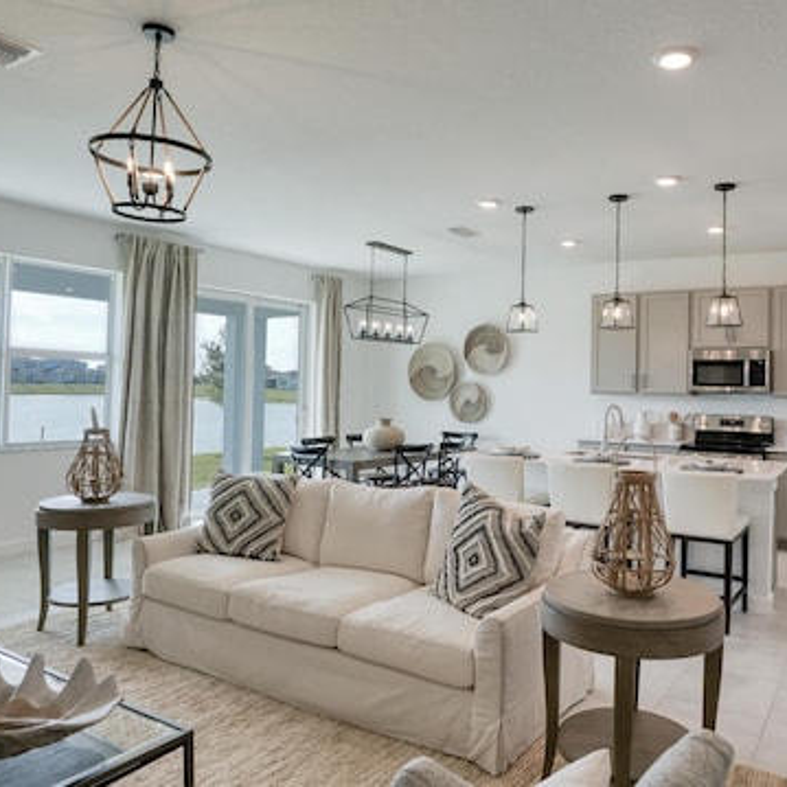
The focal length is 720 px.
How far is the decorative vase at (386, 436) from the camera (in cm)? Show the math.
Edge pixels: (362, 434), (405, 434)
Physical span ≈ 35.5 cm
Apparent span = 405 - 362 = 43 px
Depth = focal length · physical span / apparent span = 720 · 35.5 / 43 = 594.4 cm
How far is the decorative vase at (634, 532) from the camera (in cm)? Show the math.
Edge pixels: (634, 468), (633, 597)
Physical span ≈ 40.0 cm
Apparent span = √((634 - 633)² + (597 - 468)²) = 129 px
Depth = focal length · physical span / apparent span = 720 · 40.0 / 129 = 223.3 cm
